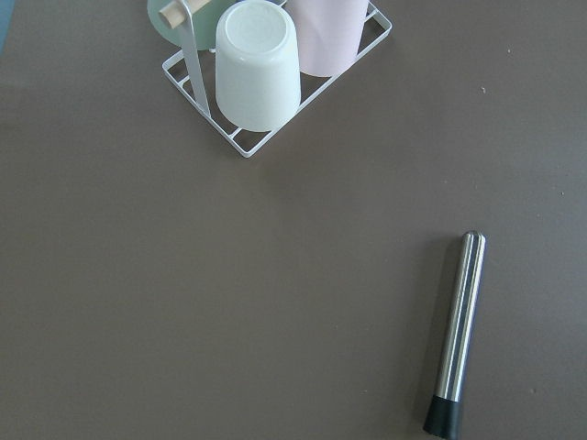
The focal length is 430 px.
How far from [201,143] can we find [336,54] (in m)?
0.172

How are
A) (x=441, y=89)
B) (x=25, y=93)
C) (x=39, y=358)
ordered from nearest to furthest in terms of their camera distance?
1. (x=39, y=358)
2. (x=25, y=93)
3. (x=441, y=89)

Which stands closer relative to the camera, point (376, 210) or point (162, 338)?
point (162, 338)

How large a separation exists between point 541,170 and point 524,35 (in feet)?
0.559

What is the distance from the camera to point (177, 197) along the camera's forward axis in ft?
1.447

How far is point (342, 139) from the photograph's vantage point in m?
0.470

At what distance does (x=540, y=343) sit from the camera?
0.454 metres

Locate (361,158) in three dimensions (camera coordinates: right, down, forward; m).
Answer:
(0.075, -0.071, 0.469)

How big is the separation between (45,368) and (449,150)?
0.471 meters

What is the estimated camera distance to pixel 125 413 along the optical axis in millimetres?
401

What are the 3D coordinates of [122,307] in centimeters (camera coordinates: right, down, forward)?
(-16.8, 8.3, 41.7)

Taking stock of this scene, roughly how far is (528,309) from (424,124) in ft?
0.761

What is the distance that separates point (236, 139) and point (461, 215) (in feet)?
0.852

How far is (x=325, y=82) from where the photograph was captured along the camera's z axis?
1.565 ft

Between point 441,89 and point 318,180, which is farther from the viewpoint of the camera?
point 441,89

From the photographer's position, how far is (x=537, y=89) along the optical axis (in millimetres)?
506

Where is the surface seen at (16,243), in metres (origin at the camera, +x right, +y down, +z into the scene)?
(-0.272, 0.021, 0.417)

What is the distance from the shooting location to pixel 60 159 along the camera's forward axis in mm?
436

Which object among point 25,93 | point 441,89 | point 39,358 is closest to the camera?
point 39,358

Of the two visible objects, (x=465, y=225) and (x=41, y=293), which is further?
(x=465, y=225)

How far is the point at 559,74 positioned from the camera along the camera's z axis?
51.3cm

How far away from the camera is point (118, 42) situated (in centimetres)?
46.4

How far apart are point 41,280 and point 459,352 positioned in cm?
41.8
